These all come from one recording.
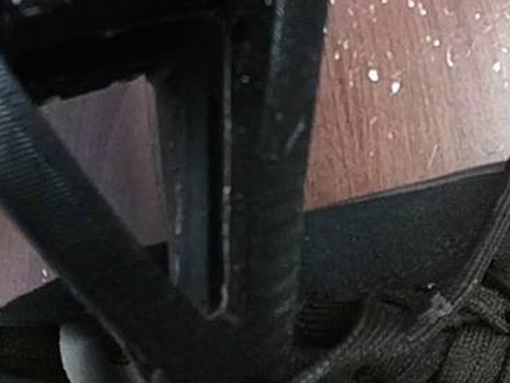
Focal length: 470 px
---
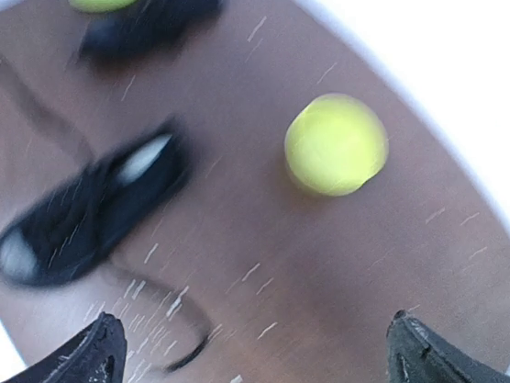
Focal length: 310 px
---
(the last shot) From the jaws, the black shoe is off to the left as seen in the photo.
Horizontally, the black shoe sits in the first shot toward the right.
